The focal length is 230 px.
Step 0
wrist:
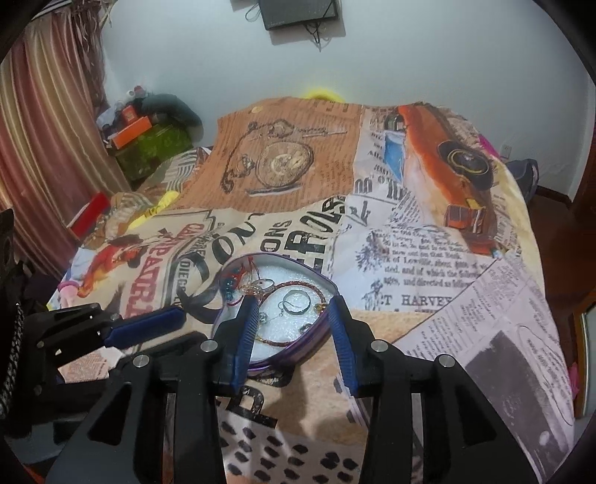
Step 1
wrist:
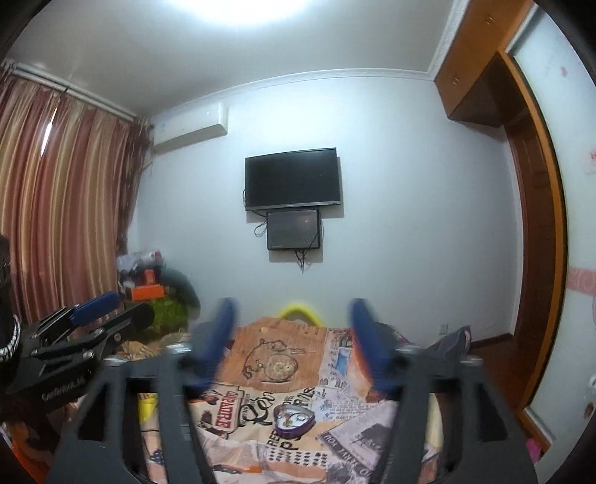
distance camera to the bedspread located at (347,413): 44.9 centimeters.
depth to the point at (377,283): 160.5 centimeters.
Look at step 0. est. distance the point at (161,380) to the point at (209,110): 170.2 centimeters.
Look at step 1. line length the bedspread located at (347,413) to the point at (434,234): 150.3 centimeters.
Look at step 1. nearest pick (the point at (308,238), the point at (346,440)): The point at (346,440).
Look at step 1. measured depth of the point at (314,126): 167.9 centimeters.
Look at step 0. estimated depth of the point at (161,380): 6.3 centimeters.
